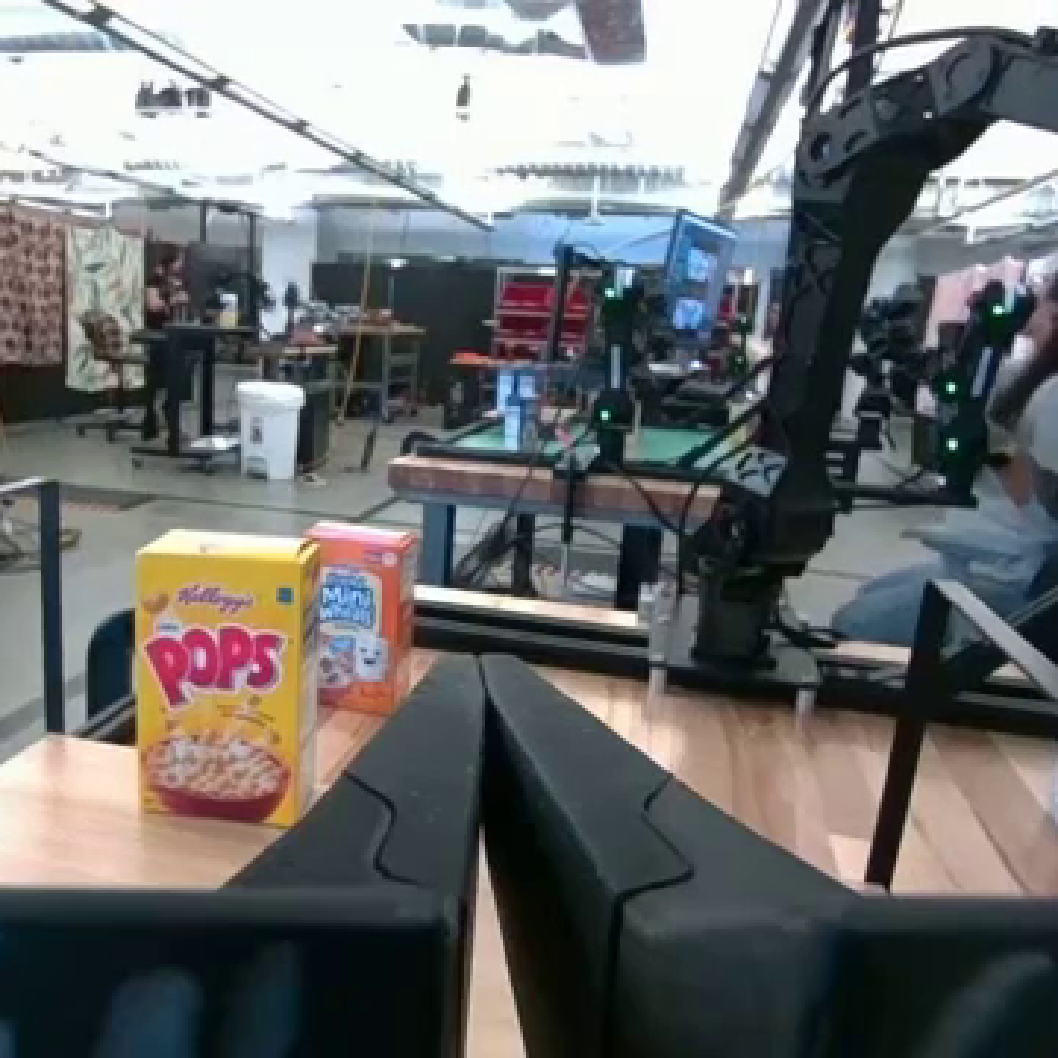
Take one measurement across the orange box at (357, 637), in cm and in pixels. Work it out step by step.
True span ≈ 12.8 cm
Edge pixels: (354, 708), (364, 526)
Apparent span = √((364 - 354)² + (708 - 526)²) = 182 px
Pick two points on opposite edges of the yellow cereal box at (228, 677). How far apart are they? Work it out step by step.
True span ≈ 7.8 cm
Edge pixels: (137, 675), (316, 679)
Apparent span = √((316 - 137)² + (679 - 675)²) = 179 px
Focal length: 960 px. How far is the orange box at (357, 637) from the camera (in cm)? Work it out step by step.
Distance from the camera = focal length × true span / apparent span = 960 × 12.8 / 182 = 67.5 cm
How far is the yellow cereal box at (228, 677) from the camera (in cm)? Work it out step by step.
Distance from the camera = focal length × true span / apparent span = 960 × 7.8 / 179 = 41.8 cm
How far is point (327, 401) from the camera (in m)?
4.997
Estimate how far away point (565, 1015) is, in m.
0.072
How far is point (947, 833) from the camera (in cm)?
53.6
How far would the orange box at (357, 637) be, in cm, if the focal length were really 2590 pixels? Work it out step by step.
Distance from the camera = focal length × true span / apparent span = 2590 × 12.8 / 182 = 182.2 cm
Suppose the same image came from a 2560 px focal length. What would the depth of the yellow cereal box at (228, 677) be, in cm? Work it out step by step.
Distance from the camera = focal length × true span / apparent span = 2560 × 7.8 / 179 = 111.6 cm
